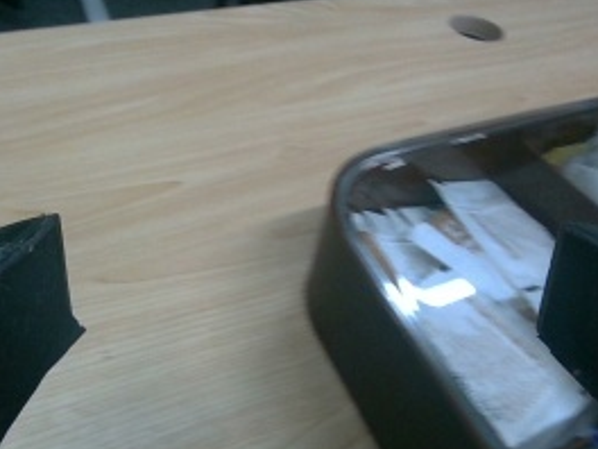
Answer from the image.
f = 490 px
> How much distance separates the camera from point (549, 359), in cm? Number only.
18.6
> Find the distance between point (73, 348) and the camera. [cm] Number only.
20.0
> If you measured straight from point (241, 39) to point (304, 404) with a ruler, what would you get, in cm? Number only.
29.6
